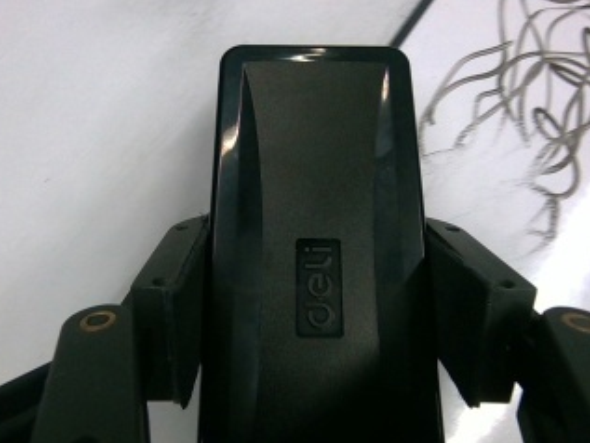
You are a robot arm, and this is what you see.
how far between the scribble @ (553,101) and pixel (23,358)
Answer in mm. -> 191 millimetres
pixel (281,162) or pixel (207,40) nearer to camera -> pixel (281,162)
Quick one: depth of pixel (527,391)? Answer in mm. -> 64 millimetres
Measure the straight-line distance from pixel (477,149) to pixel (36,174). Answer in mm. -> 152 millimetres
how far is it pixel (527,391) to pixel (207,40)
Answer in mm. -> 148 millimetres
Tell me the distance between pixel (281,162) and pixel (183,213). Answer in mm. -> 61 millimetres
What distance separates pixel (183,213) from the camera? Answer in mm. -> 135 millimetres
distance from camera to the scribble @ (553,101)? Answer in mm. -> 135 millimetres
